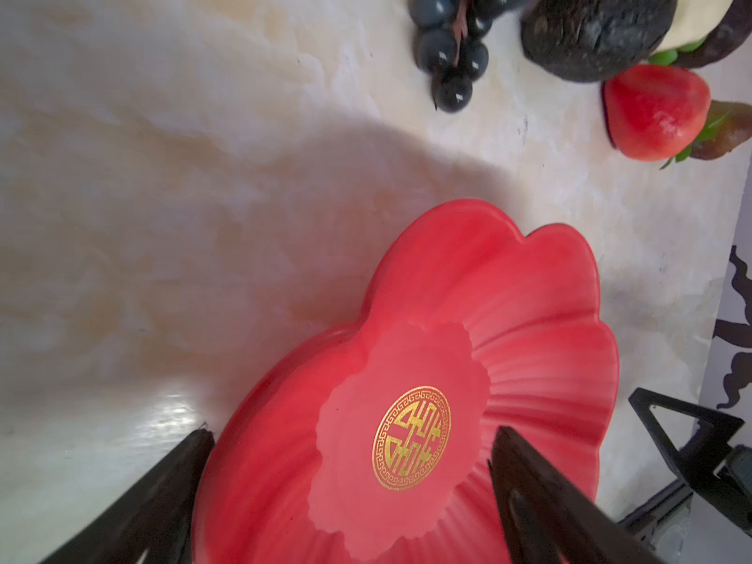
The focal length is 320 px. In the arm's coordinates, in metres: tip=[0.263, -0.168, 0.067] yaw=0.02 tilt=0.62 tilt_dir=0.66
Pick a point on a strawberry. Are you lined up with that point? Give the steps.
Strawberry: at (654, 112)
Where the gripper would land, going straight down: (286, 374)
Offset right in the image: about 0.265 m
Offset up in the image: about 0.141 m
Image right, in the arm's axes = (cos(yaw), sin(yaw)) = (cos(0.02), sin(0.02)) = (1.000, 0.020)
Image up, in the arm's axes = (-sin(yaw), cos(yaw)) = (-0.020, 1.000)
Move = offset right * image right + offset up * image up = 0.265 * (1.000, 0.020) + 0.141 * (-0.020, 1.000) = (0.262, 0.146) m
Target = tip + move = (0.263, -0.168) + (0.262, 0.146) = (0.525, -0.022) m
Length of the move = sqrt(0.262^2 + 0.146^2) = 0.300 m
Lined up (within 0.02 m)? 0.300 >= 0.02, so no
